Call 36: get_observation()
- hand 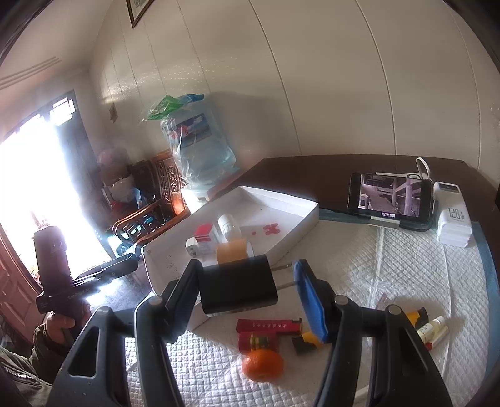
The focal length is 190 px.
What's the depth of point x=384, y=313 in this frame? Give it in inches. 2.4 in
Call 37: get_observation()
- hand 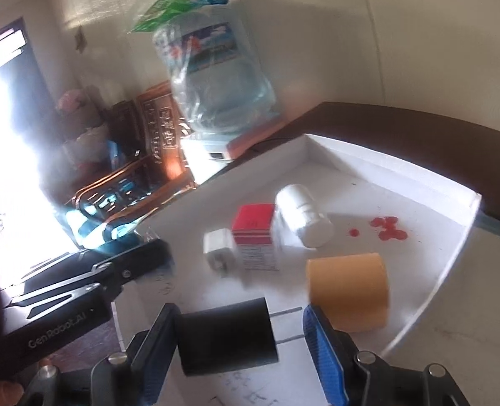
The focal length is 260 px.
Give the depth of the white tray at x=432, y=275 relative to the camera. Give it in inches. 6.4 in
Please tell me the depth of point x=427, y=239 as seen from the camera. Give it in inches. 7.6 in
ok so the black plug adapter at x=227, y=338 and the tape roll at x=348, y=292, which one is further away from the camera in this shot the tape roll
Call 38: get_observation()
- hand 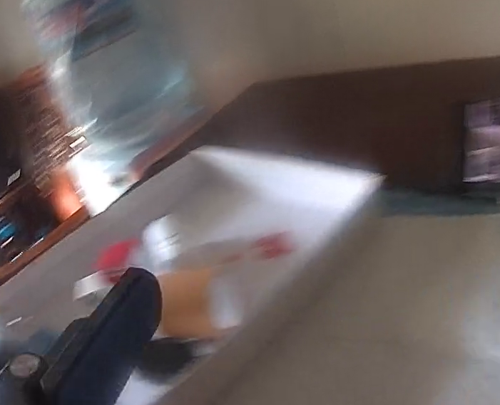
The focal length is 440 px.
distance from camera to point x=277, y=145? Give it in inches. 21.2 in
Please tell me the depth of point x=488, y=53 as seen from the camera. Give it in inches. 23.4 in
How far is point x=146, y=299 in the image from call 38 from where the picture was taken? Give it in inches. 4.4 in
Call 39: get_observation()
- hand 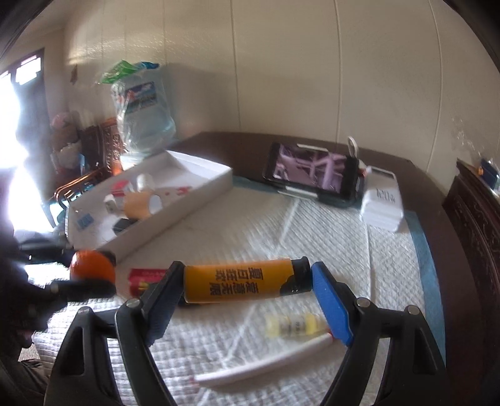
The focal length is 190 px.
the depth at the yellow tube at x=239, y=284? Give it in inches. 4.2 in
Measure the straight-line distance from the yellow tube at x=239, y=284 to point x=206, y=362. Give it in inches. 3.8 in
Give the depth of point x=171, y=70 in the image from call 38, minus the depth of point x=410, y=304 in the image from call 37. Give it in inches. 28.5 in
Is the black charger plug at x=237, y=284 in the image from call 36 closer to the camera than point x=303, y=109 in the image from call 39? yep
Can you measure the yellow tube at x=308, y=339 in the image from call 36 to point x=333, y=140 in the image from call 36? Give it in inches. 26.6 in
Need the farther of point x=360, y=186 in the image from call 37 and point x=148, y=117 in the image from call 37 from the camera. point x=148, y=117 in the image from call 37
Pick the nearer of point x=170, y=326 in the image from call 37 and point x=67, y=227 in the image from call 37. point x=170, y=326 in the image from call 37
